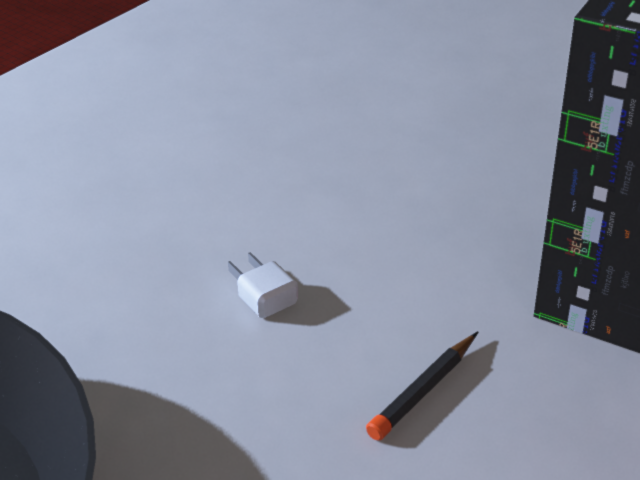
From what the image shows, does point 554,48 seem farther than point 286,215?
Yes

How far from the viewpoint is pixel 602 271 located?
548mm

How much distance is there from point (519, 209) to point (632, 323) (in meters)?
0.124

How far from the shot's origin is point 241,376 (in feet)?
1.828

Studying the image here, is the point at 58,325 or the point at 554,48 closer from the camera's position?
the point at 58,325

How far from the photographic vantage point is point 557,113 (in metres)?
0.740

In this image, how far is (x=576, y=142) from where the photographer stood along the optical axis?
1.688 feet

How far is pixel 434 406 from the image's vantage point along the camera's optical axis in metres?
0.540

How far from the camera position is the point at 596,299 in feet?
1.835

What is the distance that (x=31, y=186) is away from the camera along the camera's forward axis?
68.5 centimetres

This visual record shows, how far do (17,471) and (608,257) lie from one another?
29.0 centimetres

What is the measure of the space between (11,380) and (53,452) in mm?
47

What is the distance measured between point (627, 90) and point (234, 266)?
0.227 meters

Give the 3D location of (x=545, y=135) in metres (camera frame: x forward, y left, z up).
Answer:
(0.720, -0.143, 0.066)

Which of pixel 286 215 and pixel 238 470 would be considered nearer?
pixel 238 470

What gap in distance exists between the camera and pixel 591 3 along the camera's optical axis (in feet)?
1.601

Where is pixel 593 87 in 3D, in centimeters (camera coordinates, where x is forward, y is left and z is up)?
(49.5, -11.9, 6.6)
